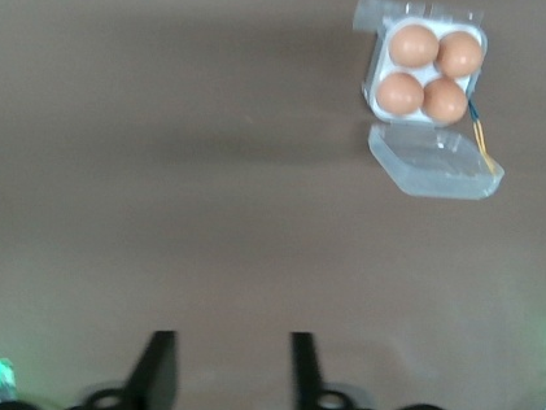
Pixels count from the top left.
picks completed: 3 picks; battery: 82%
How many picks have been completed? 3 picks have been completed.
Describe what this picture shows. An open clear plastic carton holding brown eggs lies on a plain brownish-grey surface, with a thin blue and yellow object beside it and dark gripper fingers at the bottom edge.
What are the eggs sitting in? A clear plastic carton
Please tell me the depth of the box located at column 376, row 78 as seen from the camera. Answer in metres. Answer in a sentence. Judging by eye, the box located at column 376, row 78 is 0.47 meters from the camera.
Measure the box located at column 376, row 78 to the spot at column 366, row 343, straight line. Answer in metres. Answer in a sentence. The estimated distance from the spot at column 366, row 343 to the box located at column 376, row 78 is 0.39 meters.
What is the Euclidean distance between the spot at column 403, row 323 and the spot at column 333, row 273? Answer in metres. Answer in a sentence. The direct distance between the spot at column 403, row 323 and the spot at column 333, row 273 works out to 0.15 meters.
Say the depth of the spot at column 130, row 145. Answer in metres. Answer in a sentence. The spot at column 130, row 145 lies at roughly 0.50 meters from the camera.
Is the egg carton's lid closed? No, it's open
